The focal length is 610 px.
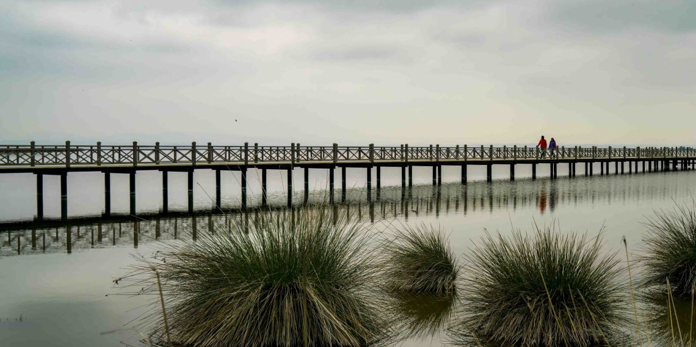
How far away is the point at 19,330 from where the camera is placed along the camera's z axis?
8.16 meters

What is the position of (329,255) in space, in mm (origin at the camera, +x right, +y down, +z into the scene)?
(-217, 948, 7051)

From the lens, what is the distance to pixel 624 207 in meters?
25.2

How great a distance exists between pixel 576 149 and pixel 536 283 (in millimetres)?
49857

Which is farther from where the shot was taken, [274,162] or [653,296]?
[274,162]

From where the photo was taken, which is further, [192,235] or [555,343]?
[192,235]

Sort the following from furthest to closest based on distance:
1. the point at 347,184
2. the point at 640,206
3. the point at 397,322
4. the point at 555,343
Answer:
the point at 347,184, the point at 640,206, the point at 397,322, the point at 555,343

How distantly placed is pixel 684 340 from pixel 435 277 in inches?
139

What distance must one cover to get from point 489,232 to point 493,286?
10326mm

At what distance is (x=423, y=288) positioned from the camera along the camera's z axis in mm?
9508

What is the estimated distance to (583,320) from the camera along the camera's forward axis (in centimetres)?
685

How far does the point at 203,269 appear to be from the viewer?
7121 mm

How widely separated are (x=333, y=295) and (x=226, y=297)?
1.19 metres

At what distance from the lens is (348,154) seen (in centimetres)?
3853

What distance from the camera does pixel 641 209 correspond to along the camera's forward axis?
24.3 m

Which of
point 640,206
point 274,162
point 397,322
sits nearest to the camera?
point 397,322

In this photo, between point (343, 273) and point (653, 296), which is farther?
point (653, 296)

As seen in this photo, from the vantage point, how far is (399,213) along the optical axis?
22438mm

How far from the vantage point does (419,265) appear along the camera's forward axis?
9.69 meters

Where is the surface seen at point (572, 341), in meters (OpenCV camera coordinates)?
(2.58, 1.92, 6.96)

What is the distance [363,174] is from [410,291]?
2765 inches

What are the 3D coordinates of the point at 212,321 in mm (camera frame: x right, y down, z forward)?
(-1496, 1638, 6707)

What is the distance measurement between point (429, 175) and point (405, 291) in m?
56.7
